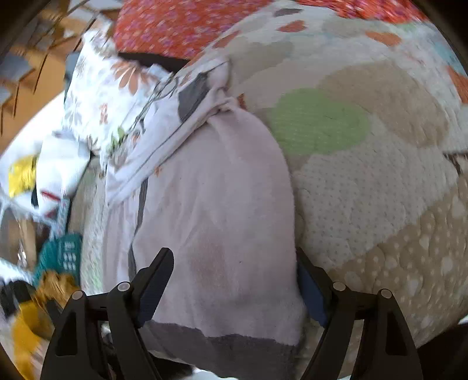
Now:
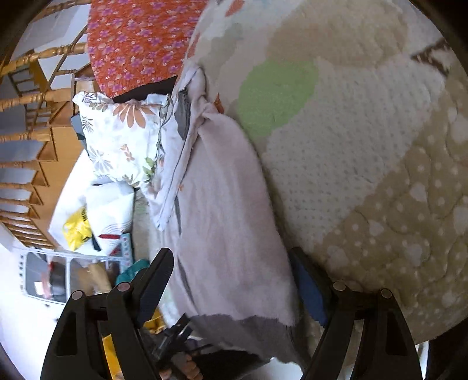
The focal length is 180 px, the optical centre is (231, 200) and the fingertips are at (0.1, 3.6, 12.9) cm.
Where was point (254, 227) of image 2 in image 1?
[276, 242]
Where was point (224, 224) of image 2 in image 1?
[223, 228]
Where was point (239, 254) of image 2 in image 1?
[247, 267]
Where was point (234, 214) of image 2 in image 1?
[247, 221]
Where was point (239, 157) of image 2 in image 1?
[268, 163]
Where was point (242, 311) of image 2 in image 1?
[221, 327]
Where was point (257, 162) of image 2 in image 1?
[289, 176]
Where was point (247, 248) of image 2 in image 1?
[260, 263]
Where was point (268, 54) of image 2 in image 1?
[321, 86]
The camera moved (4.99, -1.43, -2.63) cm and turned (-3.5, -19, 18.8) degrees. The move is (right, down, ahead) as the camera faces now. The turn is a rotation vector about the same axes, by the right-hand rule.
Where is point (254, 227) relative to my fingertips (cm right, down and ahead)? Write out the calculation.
Same point in image 1: (276, 242)
Lens distortion: small
Corrected for the turn = (276, 242) rotated by (3.5, 19, -18.8) degrees = (358, 207)
Parallax in x = 358 - 254 = 104 px
Pixels from centre = 358 - 231 = 127 px
Depth = (focal length * move right - pixels from centre * move ahead) / parallax = (180 * 4.99 - 127 * (-2.63)) / 104 = (898.2 - (-334.01)) / 104 = 1232.21 / 104 = 11.8 cm
Right of the camera = (x - centre x) * depth / focal length = (254 - 231) * 11.8 / 180 = 1.5 cm
Down from the camera = (y - centre y) * depth / focal length = (227 - 200) * 11.8 / 180 = 1.8 cm
From the fingertips = (right, down, depth) - fingertips = (1.5, 1.8, 11.8) - (0.1, 3.6, 12.9) = (1.4, -1.8, -1.1) cm
Would the fingertips close on that exact spot? no
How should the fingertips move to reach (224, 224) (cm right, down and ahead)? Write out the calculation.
Same point in image 1: (223, 228)
Lens distortion: small
Corrected for the turn = (223, 228) rotated by (3.5, 19, -18.8) degrees = (291, 209)
Parallax in x = 291 - 224 = 67 px
Pixels from centre = 291 - 231 = 60 px
Depth = (focal length * move right - pixels from centre * move ahead) / parallax = (180 * 4.99 - 60 * (-2.63)) / 67 = (898.2 - (-157.8)) / 67 = 1056 / 67 = 15.8 cm
Right of the camera = (x - centre x) * depth / focal length = (224 - 231) * 15.8 / 180 = -0.6 cm
Down from the camera = (y - centre y) * depth / focal length = (224 - 200) * 15.8 / 180 = 2.1 cm
From the fingertips = (right, down, depth) - fingertips = (-0.6, 2.1, 15.8) - (0.1, 3.6, 12.9) = (-0.7, -1.5, 2.9) cm
Would the fingertips close on that exact spot? no
